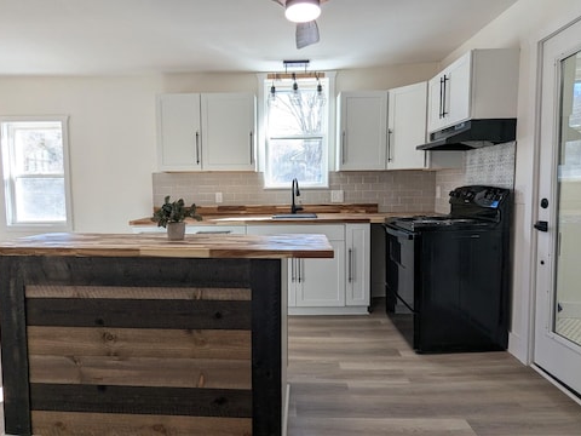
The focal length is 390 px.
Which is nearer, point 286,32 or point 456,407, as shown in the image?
point 456,407

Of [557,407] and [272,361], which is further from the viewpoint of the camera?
[557,407]

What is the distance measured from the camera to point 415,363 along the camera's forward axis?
273 centimetres

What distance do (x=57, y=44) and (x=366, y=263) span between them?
11.1 ft

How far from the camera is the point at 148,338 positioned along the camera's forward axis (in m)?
1.81

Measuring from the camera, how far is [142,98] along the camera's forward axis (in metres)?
4.26

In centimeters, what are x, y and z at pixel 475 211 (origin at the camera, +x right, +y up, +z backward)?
(145, 5, -311)

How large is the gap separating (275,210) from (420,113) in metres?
1.75

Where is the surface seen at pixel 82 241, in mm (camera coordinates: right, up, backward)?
(-1048, -119, -1915)

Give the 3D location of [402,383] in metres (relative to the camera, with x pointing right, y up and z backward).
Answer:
(0.70, -1.04, -2.46)

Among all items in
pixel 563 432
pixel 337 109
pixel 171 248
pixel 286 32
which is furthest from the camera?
pixel 337 109

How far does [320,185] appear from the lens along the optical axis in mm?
4268

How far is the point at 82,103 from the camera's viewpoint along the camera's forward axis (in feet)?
14.0

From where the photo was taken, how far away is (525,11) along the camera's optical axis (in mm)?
2671

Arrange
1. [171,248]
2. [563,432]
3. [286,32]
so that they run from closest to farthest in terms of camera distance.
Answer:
[171,248]
[563,432]
[286,32]

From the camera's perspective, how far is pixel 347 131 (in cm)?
393

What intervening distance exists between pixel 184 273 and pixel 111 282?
1.16ft

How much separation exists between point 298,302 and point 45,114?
3492mm

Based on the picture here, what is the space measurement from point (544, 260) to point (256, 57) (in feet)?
9.60

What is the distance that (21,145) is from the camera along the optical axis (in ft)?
14.4

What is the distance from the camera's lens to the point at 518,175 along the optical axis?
2.75 m

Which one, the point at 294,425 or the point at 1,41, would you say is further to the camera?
the point at 1,41

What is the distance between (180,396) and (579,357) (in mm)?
2185
